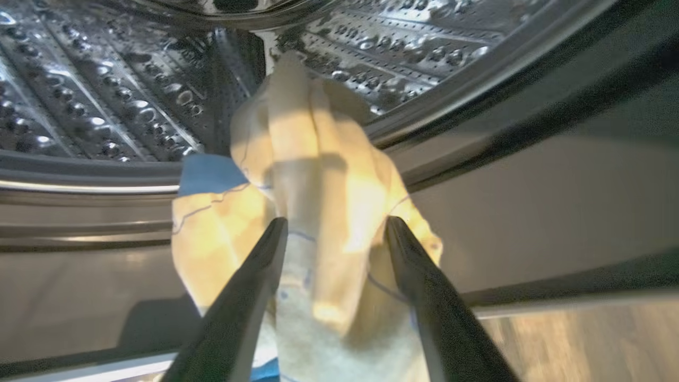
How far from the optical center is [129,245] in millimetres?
135

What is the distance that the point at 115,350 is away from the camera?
0.11 metres

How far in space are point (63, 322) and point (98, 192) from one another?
0.07 m

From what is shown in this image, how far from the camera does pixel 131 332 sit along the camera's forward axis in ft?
0.39

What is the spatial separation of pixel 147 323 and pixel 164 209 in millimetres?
61

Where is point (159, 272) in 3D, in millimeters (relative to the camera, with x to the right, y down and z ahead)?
(-93, 46, 135)

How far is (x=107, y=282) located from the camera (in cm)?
12.3

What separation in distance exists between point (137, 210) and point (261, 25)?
350 millimetres

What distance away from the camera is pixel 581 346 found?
469 mm

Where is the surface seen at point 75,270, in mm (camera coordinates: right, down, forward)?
(-126, 41, 119)

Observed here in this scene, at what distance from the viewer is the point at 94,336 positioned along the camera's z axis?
111 mm

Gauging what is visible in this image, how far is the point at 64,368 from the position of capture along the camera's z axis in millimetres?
101

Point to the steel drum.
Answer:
[105,95]

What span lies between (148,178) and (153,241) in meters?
0.04

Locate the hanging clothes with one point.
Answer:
(318,158)

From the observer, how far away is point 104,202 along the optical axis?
141mm
